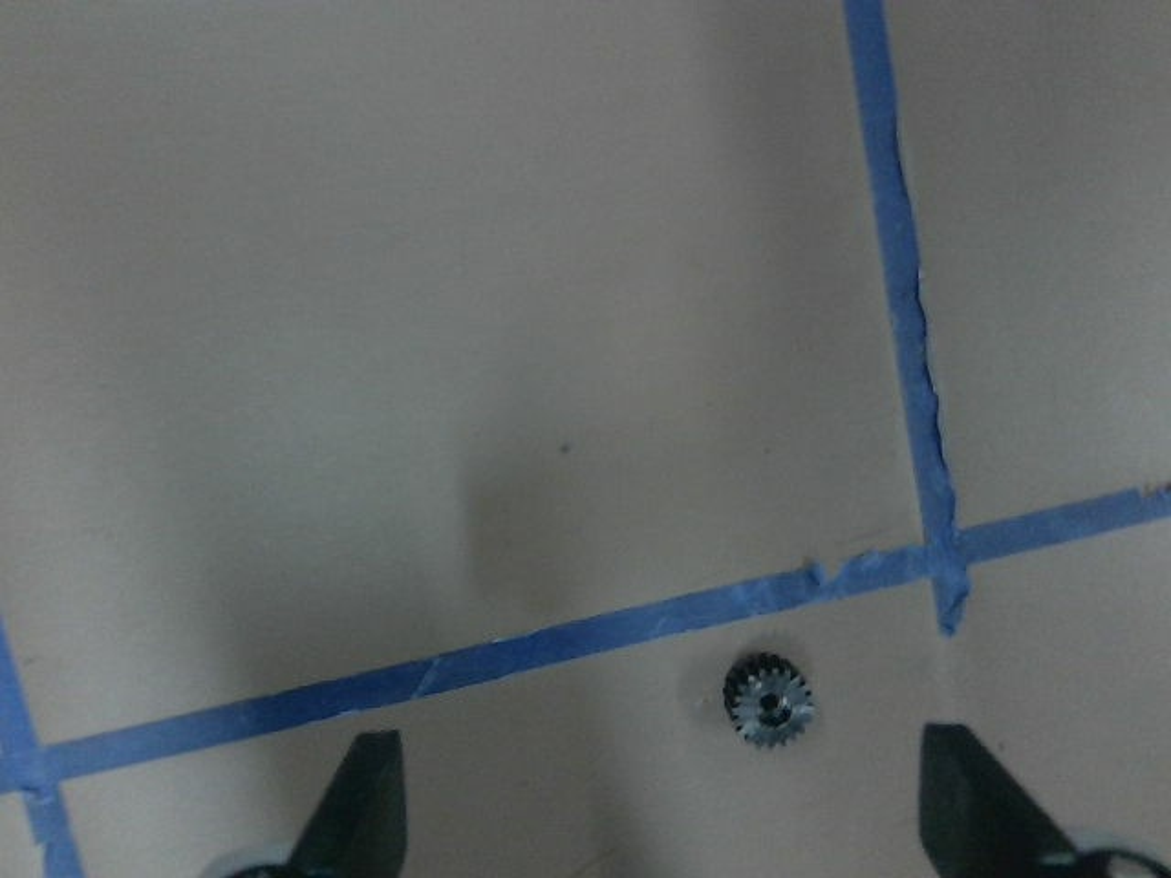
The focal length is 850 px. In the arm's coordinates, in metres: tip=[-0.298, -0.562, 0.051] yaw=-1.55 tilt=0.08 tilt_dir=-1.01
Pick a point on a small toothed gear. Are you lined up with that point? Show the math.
Small toothed gear: at (765, 690)
Where the gripper would land: (624, 644)
Offset right in the image ~ 0.036 m
Offset up in the image ~ -0.012 m
Image right, in the arm's axes = (cos(yaw), sin(yaw)) = (cos(-1.55), sin(-1.55)) = (0.021, -1.000)
Image up, in the arm's axes = (-sin(yaw), cos(yaw)) = (1.000, 0.021)
Move = offset right * image right + offset up * image up = 0.036 * (0.021, -1.000) + (-0.012) * (1.000, 0.021) = (-0.011, -0.036) m
Target = tip + move = (-0.298, -0.562) + (-0.011, -0.036) = (-0.309, -0.598) m
Distance to move = sqrt((-0.011)**2 + (-0.036)**2) = 0.038 m
Lined up (within 0.02 m)? 0.038 >= 0.02, so no
